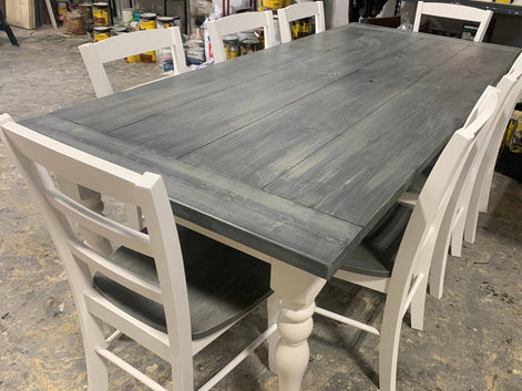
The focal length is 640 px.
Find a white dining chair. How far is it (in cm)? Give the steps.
Pixel: (409, 245)
Edge pixels: (380, 387), (491, 88)
Apparent size = √((491 − 380)² + (387 − 88)²) = 319 px
Physical size ≈ 93.9 cm
Depth = focal length × physical size ÷ apparent size = 640 × 93.9 ÷ 319 = 188.4 cm
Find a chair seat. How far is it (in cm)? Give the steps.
Pixel: (206, 285)
Edge pixels: (95, 287), (268, 283)
Apparent size = √((268 − 95)² + (287 − 283)²) = 173 px
Physical size ≈ 48.1 cm
Depth = focal length × physical size ÷ apparent size = 640 × 48.1 ÷ 173 = 177.9 cm
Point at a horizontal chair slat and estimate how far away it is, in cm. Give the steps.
Pixel: (100, 224)
Edge pixels: (45, 194), (152, 250)
Apparent size = √((152 − 45)² + (250 − 194)²) = 121 px
Physical size ≈ 28.0 cm
Depth = focal length × physical size ÷ apparent size = 640 × 28.0 ÷ 121 = 148.1 cm
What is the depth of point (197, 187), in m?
1.58
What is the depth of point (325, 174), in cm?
166.7
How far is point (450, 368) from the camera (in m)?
2.22
